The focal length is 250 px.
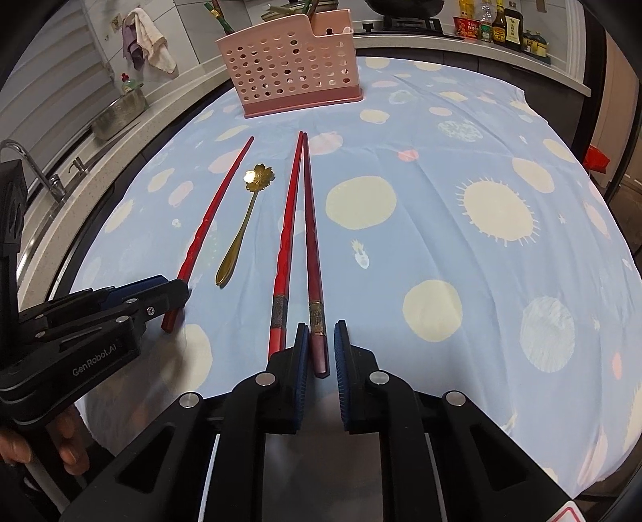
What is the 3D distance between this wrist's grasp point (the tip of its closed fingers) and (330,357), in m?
0.013

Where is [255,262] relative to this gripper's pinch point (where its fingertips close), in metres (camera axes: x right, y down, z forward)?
(-0.046, -0.041, 0.031)

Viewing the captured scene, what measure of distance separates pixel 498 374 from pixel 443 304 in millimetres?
49

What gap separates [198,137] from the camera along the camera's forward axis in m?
0.329

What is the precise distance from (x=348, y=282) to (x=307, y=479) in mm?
109

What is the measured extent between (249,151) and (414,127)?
7.21 inches

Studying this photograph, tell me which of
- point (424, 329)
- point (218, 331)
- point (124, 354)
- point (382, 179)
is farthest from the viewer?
point (382, 179)

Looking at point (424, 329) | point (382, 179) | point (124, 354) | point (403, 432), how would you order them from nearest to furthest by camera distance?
point (403, 432)
point (124, 354)
point (424, 329)
point (382, 179)

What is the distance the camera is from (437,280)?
0.423 feet

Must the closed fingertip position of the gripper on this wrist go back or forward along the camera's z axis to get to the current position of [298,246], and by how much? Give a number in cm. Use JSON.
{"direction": "forward", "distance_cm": 3.2}

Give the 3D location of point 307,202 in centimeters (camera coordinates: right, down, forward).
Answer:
(-1.1, -5.0, 18.1)

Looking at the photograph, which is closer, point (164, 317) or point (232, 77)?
point (164, 317)

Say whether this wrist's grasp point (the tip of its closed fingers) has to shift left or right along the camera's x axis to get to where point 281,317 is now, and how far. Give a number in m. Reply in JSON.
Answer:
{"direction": "left", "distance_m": 0.024}

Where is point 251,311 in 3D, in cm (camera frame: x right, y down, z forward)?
(-4.2, 2.4, 14.1)

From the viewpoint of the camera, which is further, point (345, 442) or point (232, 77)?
point (232, 77)

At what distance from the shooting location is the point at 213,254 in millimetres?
173

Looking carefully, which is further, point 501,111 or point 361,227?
point 501,111

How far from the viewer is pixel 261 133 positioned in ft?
0.887

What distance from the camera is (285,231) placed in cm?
16.8

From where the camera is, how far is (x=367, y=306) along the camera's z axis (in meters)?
0.130

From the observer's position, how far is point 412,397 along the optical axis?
6.4 centimetres

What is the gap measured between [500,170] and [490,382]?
0.179m

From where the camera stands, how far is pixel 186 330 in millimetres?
142

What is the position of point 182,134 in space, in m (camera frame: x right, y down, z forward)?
(-0.261, -0.252, 0.359)

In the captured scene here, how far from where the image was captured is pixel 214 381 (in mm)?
121

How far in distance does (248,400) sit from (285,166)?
204 millimetres

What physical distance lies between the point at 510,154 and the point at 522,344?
194mm
